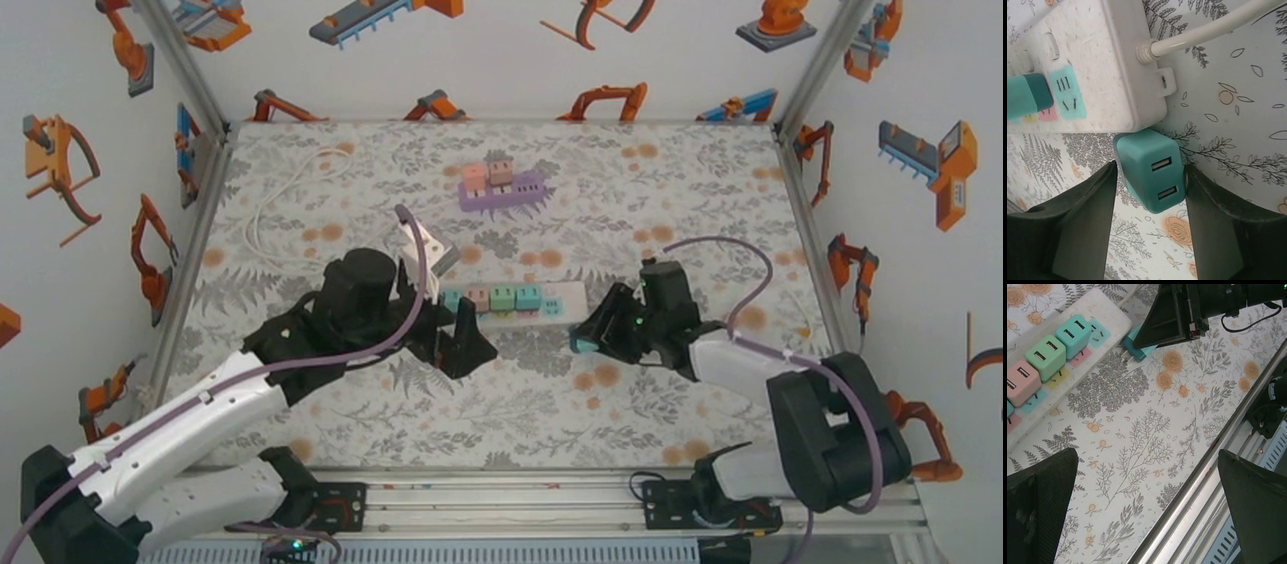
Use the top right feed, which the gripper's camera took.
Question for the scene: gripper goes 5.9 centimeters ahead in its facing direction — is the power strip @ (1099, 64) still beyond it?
No
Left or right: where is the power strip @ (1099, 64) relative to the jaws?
Left
